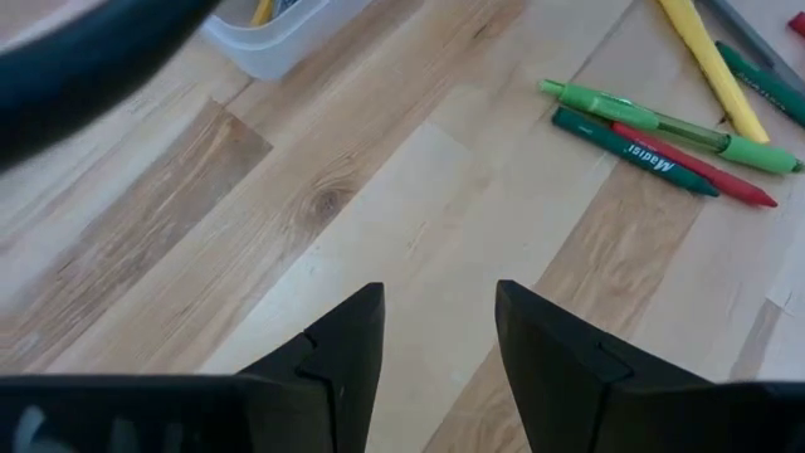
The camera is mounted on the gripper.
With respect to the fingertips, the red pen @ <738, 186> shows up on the right side of the frame.
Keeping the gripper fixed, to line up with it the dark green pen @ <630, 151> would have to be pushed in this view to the left.
